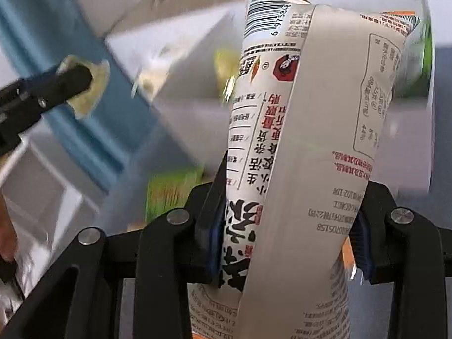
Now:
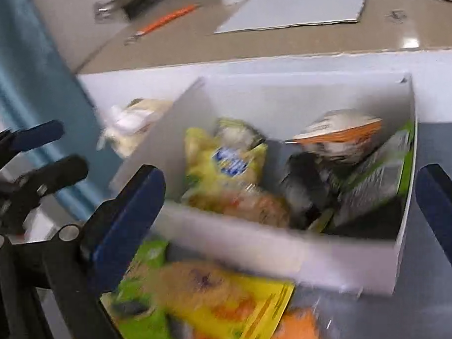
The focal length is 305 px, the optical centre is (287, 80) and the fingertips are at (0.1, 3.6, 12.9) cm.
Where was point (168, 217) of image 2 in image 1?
[199, 123]
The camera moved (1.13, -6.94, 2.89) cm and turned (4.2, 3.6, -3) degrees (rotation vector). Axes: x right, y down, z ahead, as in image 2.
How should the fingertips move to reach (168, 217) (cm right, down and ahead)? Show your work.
Same point in image 1: (199, 123)
Lens distortion: too large to triangulate
Depth: about 25.3 cm
Right of the camera: about -11.4 cm
Down from the camera: about 13.1 cm
Offset = (right, down, depth) - fingertips = (-11.4, 13.1, 25.3) - (0.1, 3.6, 12.9) = (-11.5, 9.5, 12.4) cm
Between the fingers? no
